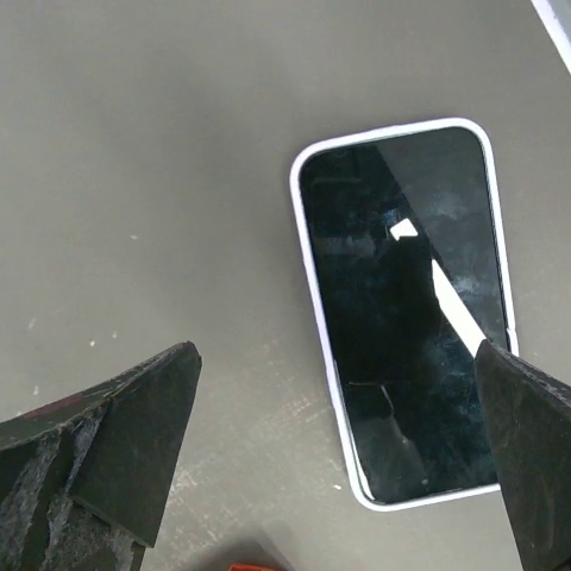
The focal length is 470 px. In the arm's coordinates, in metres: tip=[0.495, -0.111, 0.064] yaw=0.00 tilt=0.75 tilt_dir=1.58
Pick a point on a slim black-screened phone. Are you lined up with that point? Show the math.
Slim black-screened phone: at (402, 314)
Going straight down, the gripper lands at: (338, 328)
Error right in the image ≈ 0.025 m
Error up in the image ≈ 0.006 m
Image right, in the arm's axes = (cos(yaw), sin(yaw)) = (cos(0.00), sin(0.00)) = (1.000, 0.000)
Image up, in the arm's axes = (-sin(yaw), cos(yaw)) = (0.000, 1.000)
Move = error right × image right + error up × image up = 0.025 × (1.000, 0.000) + 0.006 × (0.000, 1.000) = (0.025, 0.006) m
Target = tip + move = (0.495, -0.111) + (0.025, 0.006) = (0.520, -0.105) m
Length of the move = √(0.025² + 0.006²) = 0.026 m
Lined up (within 0.02 m)? 0.026 ≥ 0.02, so no
